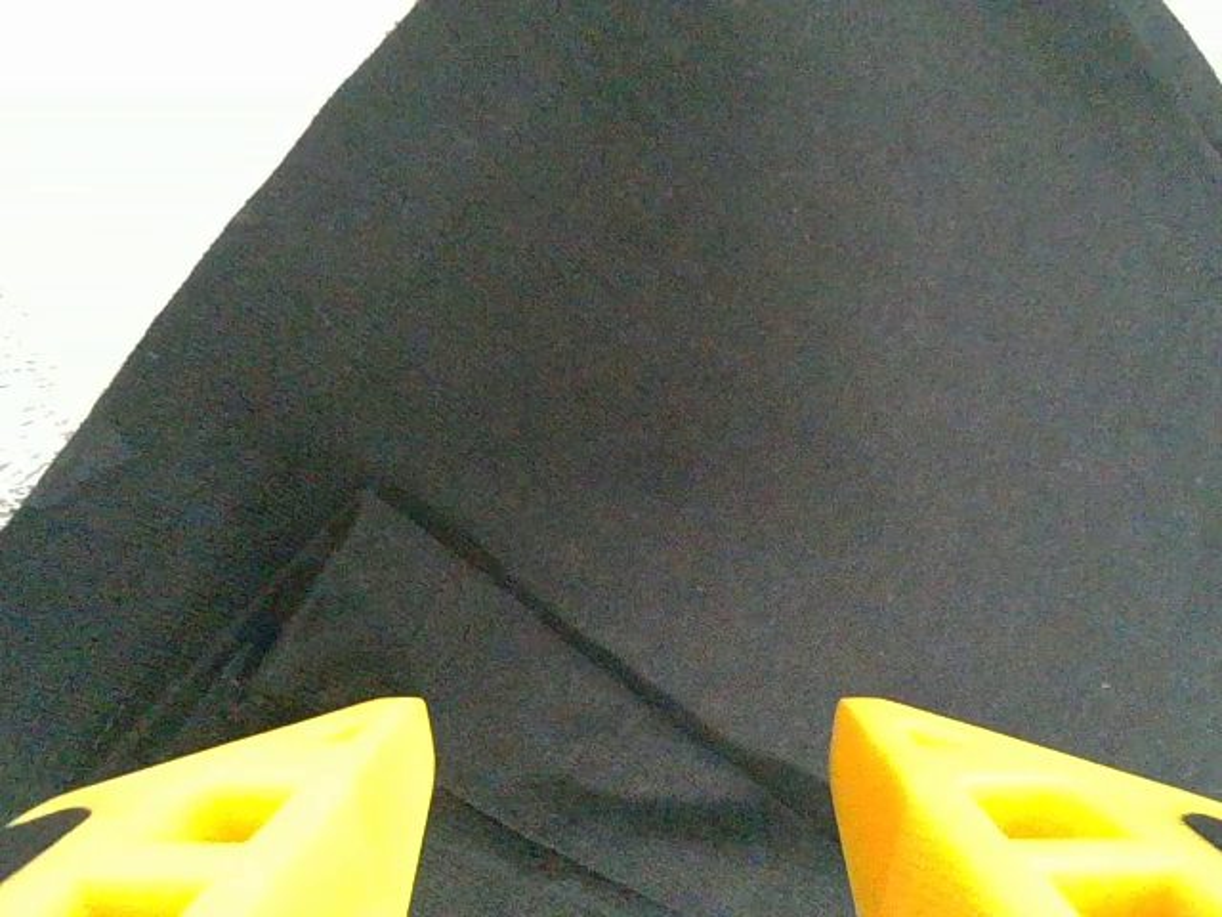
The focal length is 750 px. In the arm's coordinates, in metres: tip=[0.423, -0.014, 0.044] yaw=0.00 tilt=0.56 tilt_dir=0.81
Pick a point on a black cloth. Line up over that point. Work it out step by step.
Black cloth: pixel (774, 333)
Going straight down, the gripper lands at: (563, 674)
Offset right in the picture ≈ 0.037 m
Offset up in the picture ≈ 0.054 m
Picture right, in the arm's axes = (cos(yaw), sin(yaw)) = (cos(0.00), sin(0.00)) = (1.000, 0.000)
Picture up, in the arm's axes = (-sin(yaw), cos(yaw)) = (0.000, 1.000)
Move = offset right × picture right + offset up × picture up = 0.037 × (1.000, 0.000) + 0.054 × (0.000, 1.000) = (0.037, 0.054) m
Goal = tip + move = (0.423, -0.014) + (0.037, 0.054) = (0.460, 0.040) m
Length of the move = √(0.037² + 0.054²) = 0.065 m
Lined up already (within 0.02 m)? 0.065 ≥ 0.02, so no
